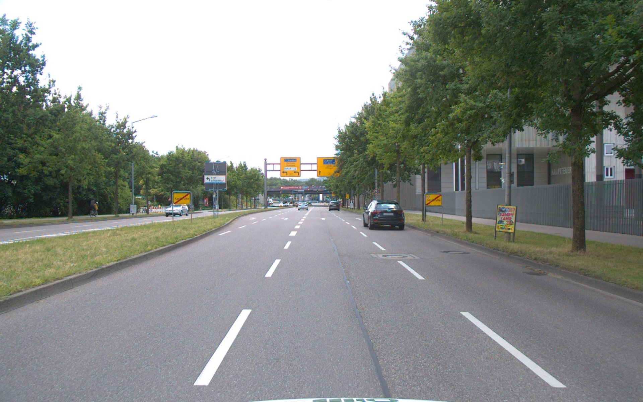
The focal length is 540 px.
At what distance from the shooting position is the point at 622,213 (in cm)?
2350

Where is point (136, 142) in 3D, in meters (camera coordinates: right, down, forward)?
(-19.29, -5.28, 54.74)

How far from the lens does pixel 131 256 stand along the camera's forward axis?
39.4ft

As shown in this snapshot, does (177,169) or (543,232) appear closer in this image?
(543,232)

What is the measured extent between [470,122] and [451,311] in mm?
14226

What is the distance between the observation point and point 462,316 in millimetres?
7036

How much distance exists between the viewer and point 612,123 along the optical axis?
16.0m

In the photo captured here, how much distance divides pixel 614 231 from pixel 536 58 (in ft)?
49.0

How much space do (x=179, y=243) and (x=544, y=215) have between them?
23.1 metres

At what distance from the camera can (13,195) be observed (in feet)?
158

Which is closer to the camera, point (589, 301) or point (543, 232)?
point (589, 301)

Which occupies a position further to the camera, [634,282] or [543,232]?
[543,232]

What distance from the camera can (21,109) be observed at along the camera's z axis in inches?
1237

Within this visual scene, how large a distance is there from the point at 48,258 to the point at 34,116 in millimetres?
23740

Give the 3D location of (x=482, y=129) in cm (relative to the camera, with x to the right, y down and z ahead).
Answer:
(588, -245, 2047)

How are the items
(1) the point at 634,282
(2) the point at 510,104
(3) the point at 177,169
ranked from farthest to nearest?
(3) the point at 177,169 > (2) the point at 510,104 > (1) the point at 634,282

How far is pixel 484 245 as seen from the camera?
1648cm

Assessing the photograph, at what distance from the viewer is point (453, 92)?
2150cm

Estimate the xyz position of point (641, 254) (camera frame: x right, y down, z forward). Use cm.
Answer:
(816, 139, 1403)

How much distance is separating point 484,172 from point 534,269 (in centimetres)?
6302

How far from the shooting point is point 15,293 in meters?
7.31

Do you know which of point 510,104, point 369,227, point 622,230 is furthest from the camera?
point 369,227

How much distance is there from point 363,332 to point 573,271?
6.41 m
